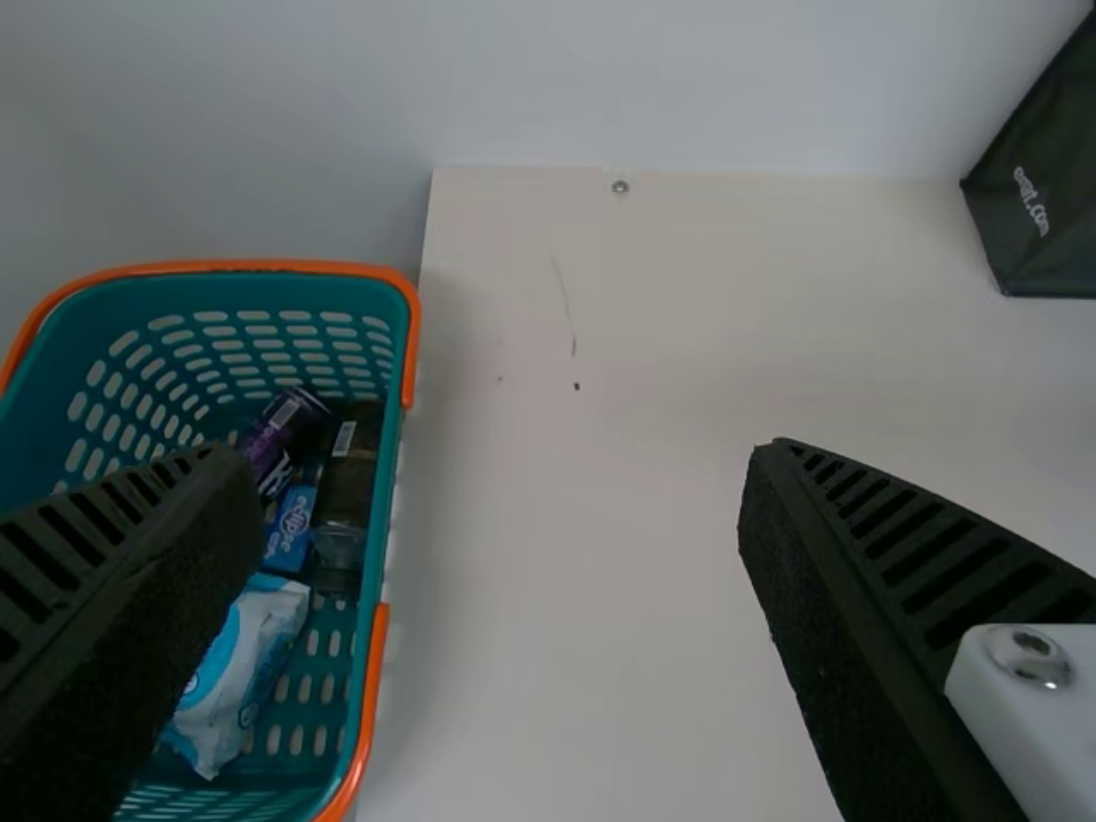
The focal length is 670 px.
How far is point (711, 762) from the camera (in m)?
0.390
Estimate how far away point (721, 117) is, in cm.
55.5
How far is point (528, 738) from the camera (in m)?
0.395
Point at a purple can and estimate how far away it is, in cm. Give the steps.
Pixel: (295, 420)
Opposite edges: (255, 424), (304, 462)
Span in the image = √((304 - 255)² + (462 - 424)²) = 62 px
True span ≈ 5.3 cm
Distance = focal length × true span / span in the image = 670 × 5.3 / 62 = 57.3 cm
